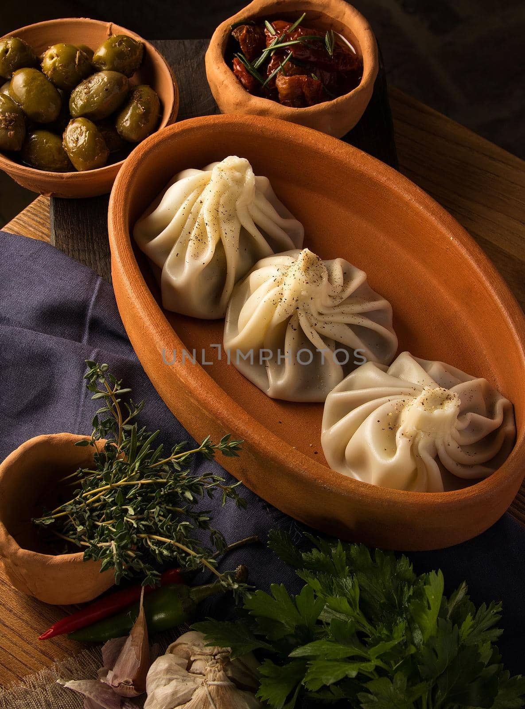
Estimate the distance between the camera and the khinkali dumpling @ (x=416, y=425). Use a full sentence.
Answer: From the lens, the khinkali dumpling @ (x=416, y=425) is about 19.8 inches away.
Estimate the distance between the camera and the green chili pepper @ (x=155, y=611). Use a full sentence.
Answer: From the lens, the green chili pepper @ (x=155, y=611) is about 19.0 inches away.
Estimate the distance between the camera and the red chili pepper @ (x=107, y=605). Use a full sentence.
Answer: From the lens, the red chili pepper @ (x=107, y=605) is about 19.1 inches away.
Estimate the distance between the camera and the thyme sprig @ (x=139, y=494). Use a full sentence.
Answer: From the lens, the thyme sprig @ (x=139, y=494) is about 18.2 inches away.
Estimate the distance between the camera and the spot at (x=177, y=547). Use a full sentence.
Answer: From the lens, the spot at (x=177, y=547) is about 17.9 inches away.
